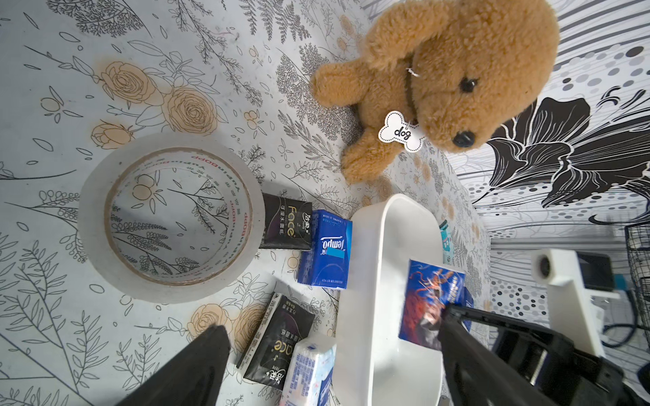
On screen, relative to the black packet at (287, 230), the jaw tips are lower.
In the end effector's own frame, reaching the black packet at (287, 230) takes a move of 3.8 cm left, 2.9 cm down and 11.8 cm forward.
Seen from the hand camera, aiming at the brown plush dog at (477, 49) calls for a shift up.
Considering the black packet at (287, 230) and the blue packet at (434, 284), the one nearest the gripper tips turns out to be the black packet.
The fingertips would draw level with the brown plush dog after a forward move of 15.0 cm.
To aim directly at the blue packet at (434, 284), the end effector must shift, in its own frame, down.
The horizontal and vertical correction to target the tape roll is 12.0 cm left and 0.9 cm up.
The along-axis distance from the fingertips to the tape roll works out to 9.5 cm.
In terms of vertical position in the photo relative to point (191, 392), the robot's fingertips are further up.
